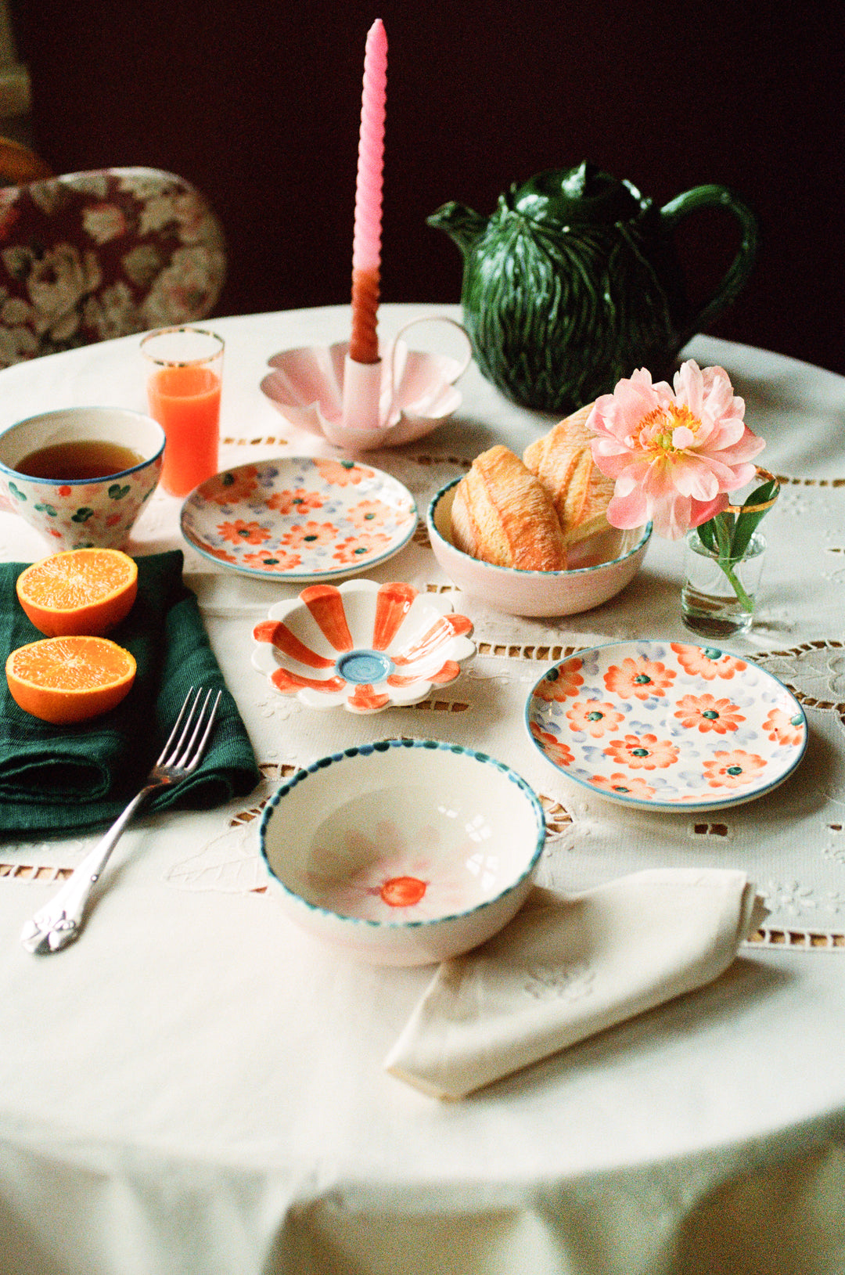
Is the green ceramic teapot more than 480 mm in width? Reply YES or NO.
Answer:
NO
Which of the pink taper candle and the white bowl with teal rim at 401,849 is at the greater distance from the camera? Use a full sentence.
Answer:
Of the two, the pink taper candle and the white bowl with teal rim at 401,849, the farther is the pink taper candle.
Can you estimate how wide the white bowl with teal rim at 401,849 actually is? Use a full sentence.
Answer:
The white bowl with teal rim at 401,849 is approximately 151 mm in width.
